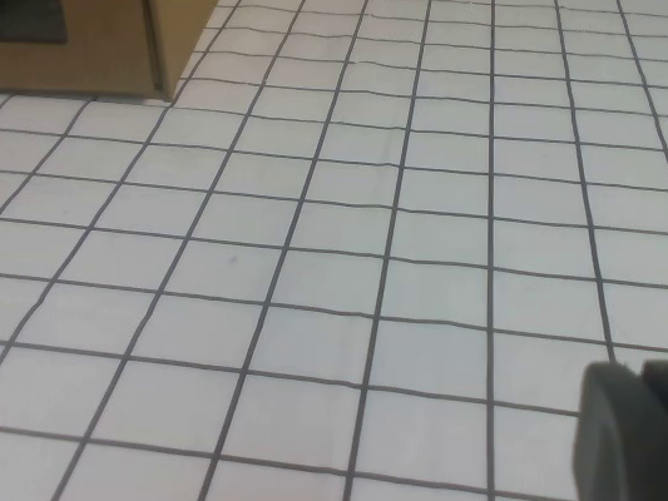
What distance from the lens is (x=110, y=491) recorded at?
257 millimetres

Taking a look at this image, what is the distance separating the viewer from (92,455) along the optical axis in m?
0.268

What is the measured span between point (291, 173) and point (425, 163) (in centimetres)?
7.3

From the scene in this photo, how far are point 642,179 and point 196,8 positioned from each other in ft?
1.007

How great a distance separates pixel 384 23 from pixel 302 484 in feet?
1.274

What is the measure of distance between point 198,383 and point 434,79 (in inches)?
11.01

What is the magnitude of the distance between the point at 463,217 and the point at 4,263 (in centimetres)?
21.7

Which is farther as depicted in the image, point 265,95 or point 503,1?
point 503,1

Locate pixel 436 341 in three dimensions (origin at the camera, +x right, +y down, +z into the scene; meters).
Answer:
(0.042, 0.037, 0.310)

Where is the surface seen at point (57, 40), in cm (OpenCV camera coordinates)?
(-15.9, -12.1, 44.6)

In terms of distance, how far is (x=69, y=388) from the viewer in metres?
0.292

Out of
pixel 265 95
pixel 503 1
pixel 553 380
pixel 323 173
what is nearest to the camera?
pixel 553 380

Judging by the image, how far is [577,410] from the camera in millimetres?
282

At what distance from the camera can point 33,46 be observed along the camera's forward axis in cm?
45.0

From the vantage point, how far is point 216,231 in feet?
1.208

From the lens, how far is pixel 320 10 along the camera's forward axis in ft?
1.881

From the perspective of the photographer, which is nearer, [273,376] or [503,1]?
[273,376]

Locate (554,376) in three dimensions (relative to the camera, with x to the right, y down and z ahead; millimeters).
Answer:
(86, 49, 294)

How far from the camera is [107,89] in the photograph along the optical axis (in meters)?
0.462

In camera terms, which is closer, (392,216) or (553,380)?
(553,380)

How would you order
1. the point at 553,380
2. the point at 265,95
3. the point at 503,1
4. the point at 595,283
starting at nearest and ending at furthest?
1. the point at 553,380
2. the point at 595,283
3. the point at 265,95
4. the point at 503,1

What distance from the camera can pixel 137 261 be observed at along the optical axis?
35.1 cm

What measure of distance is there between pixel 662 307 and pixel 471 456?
0.393 feet
